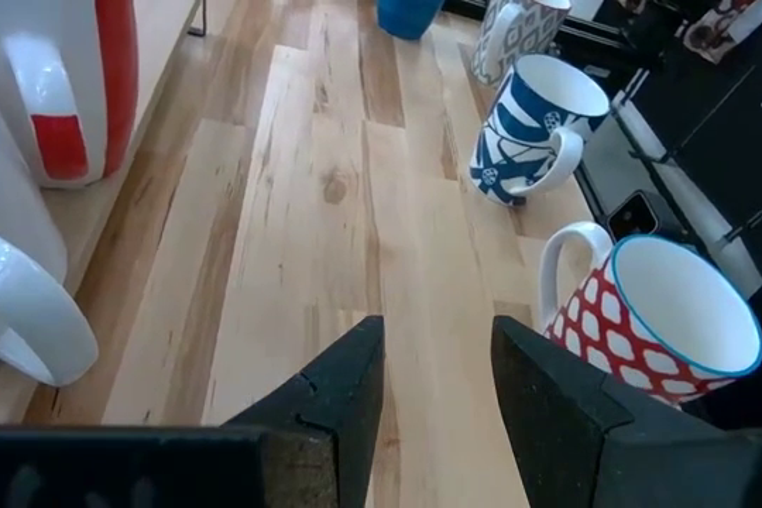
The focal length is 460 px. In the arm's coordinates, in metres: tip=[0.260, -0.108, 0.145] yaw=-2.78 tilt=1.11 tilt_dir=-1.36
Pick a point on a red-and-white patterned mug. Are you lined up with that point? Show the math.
Red-and-white patterned mug: at (676, 354)
Where the gripper would land if lowered vertically: (332, 506)
Offset right in the picture ≈ 0.133 m
Offset up in the picture ≈ 0.046 m
Picture right, in the arm's axes = (cos(yaw), sin(yaw)) = (cos(-2.78), sin(-2.78)) = (-0.935, -0.354)
Picture up, in the arm's axes = (-sin(yaw), cos(yaw)) = (0.354, -0.935)
Move = offset right × picture right + offset up × picture up = 0.133 × (-0.935, -0.354) + 0.046 × (0.354, -0.935) = (-0.108, -0.090) m
Goal = tip + move = (0.260, -0.108) + (-0.108, -0.090) = (0.152, -0.198) m
Length of the move = √((-0.108)² + (-0.090)²) = 0.141 m
Lined up (within 0.02 m)? 0.141 ≥ 0.02, so no
